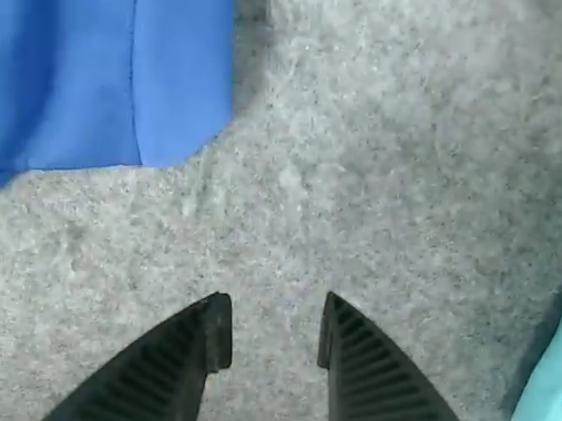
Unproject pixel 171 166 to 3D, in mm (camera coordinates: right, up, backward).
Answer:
(-41, 16, -187)

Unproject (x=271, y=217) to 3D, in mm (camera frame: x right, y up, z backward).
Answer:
(-4, -3, -196)

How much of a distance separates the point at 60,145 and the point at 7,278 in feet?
0.225

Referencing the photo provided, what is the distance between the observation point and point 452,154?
0.633 ft

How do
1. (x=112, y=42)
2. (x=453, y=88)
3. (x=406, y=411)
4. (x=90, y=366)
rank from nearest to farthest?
(x=406, y=411) < (x=112, y=42) < (x=453, y=88) < (x=90, y=366)

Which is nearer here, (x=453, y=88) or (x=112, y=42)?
(x=112, y=42)

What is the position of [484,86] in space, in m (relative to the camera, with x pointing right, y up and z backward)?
(0.074, 0.045, -0.186)

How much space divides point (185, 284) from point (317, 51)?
0.103 meters

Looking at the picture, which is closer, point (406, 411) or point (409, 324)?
point (406, 411)

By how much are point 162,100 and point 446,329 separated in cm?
15.0

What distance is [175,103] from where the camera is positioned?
16.1 cm

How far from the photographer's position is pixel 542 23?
181 millimetres

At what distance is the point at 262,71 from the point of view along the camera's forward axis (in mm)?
179

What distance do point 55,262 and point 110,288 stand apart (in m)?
0.023

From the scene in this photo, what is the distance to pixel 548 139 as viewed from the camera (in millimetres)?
193

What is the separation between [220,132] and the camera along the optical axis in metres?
0.185

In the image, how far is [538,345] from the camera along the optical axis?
8.71 inches

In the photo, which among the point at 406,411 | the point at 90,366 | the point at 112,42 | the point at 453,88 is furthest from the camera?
the point at 90,366

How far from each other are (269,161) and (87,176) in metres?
0.069

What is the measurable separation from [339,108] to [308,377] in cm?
11.6

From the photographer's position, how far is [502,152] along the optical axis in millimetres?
194

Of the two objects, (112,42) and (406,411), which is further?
(112,42)

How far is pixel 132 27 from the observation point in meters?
0.151
